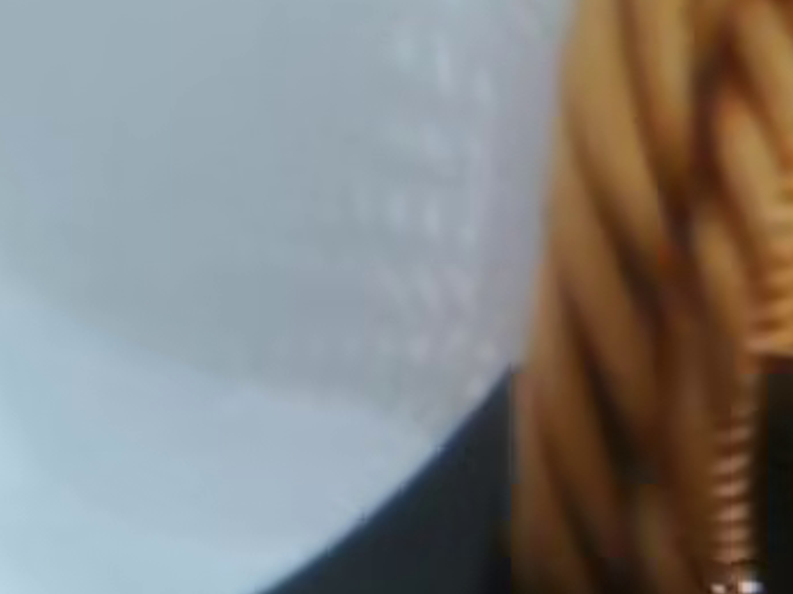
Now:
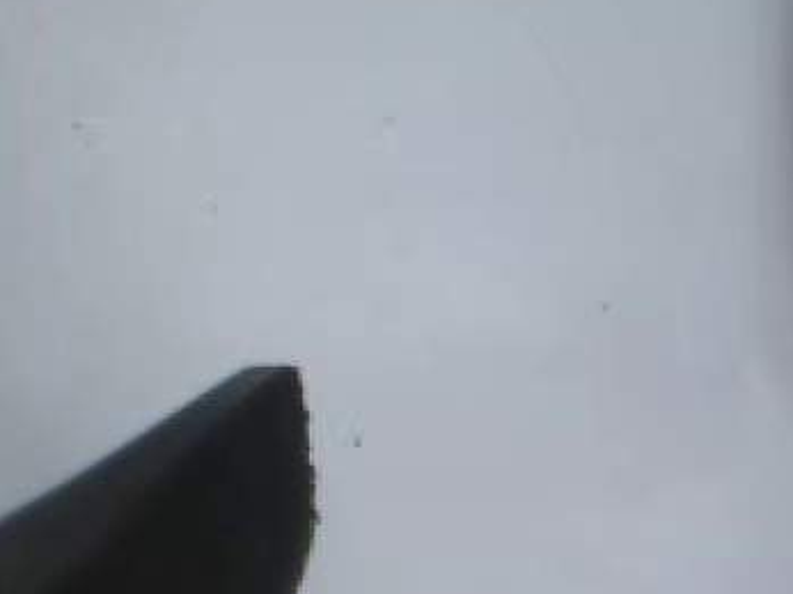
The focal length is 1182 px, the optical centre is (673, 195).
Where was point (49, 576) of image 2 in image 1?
on the gripper
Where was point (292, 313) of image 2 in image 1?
out of view
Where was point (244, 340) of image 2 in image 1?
out of view
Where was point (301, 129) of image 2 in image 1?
out of view
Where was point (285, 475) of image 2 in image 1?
on the gripper
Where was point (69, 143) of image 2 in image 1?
out of view
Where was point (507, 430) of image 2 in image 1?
out of view
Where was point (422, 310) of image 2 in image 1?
out of view
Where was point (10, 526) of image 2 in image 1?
on the gripper
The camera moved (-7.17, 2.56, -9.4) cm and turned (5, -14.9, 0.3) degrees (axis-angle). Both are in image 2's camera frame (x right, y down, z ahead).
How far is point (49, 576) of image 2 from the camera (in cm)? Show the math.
In image 1: it moves with the camera, so can't triangulate
Estimated depth ≈ 7.8 cm
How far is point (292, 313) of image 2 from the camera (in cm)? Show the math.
In image 1: out of view, so can't triangulate
Estimated depth ≈ 26.4 cm
